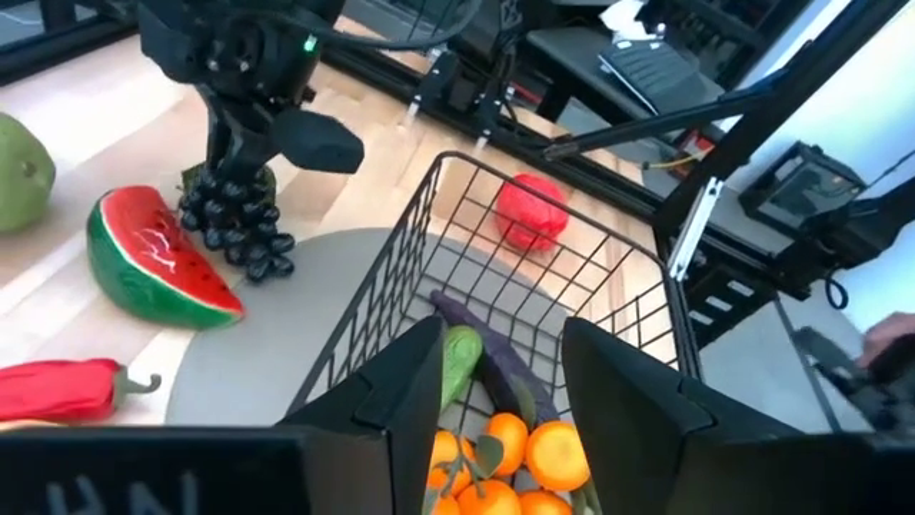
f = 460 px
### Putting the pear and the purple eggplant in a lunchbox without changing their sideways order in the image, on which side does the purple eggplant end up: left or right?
right

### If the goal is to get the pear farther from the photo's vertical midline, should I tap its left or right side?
right

